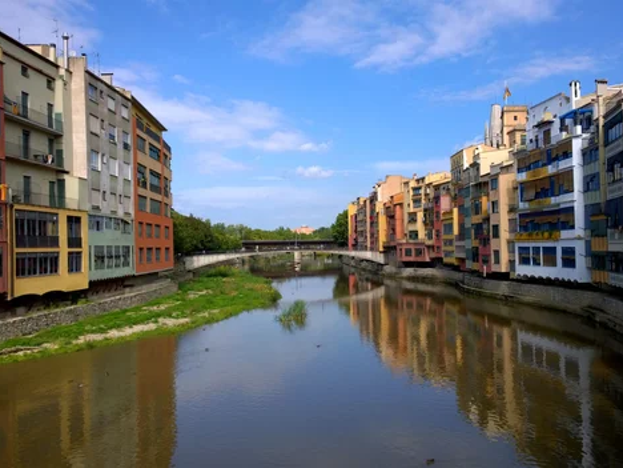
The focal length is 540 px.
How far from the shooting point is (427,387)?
23318 mm

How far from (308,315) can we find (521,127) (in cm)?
3003

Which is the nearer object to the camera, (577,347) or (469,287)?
(577,347)

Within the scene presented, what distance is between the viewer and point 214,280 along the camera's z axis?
2862 inches

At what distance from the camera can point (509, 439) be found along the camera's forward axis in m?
17.0

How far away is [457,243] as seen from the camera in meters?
63.2

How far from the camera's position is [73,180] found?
38186mm

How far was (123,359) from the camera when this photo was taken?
29.2 meters

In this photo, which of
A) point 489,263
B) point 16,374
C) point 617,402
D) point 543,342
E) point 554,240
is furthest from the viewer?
point 489,263

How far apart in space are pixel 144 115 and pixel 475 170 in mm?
33850

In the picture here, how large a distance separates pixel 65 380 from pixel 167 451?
404 inches

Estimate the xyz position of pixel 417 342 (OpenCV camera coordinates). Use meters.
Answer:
(6.59, 6.70, 33.42)

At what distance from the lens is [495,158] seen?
55.8m

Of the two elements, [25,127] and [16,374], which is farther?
[25,127]

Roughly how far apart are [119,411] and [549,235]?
34170 mm

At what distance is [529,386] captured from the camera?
22.7 metres

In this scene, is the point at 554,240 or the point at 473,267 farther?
the point at 473,267

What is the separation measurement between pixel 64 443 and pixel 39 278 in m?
17.2

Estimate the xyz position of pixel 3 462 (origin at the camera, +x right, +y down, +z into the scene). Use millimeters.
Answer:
(-9094, 6738, 16647)

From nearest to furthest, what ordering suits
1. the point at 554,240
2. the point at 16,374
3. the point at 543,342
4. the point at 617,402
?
the point at 617,402 → the point at 16,374 → the point at 543,342 → the point at 554,240

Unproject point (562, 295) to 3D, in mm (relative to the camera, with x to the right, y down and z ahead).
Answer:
(19092, 4662, 40281)

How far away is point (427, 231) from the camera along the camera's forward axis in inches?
2920

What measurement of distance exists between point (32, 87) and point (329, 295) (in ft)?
128
